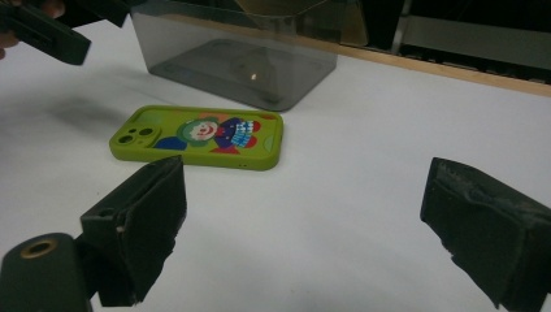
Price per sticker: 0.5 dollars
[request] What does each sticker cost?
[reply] Each sticker costs 0.5 dollars.
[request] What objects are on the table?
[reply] A green phone case and a clear plastic container
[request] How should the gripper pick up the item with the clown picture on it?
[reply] Gently, by its long edges
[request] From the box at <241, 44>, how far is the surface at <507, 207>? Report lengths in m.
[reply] 0.261
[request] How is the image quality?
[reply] Slightly grainy and dim
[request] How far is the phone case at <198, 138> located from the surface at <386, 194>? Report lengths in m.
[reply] 0.167
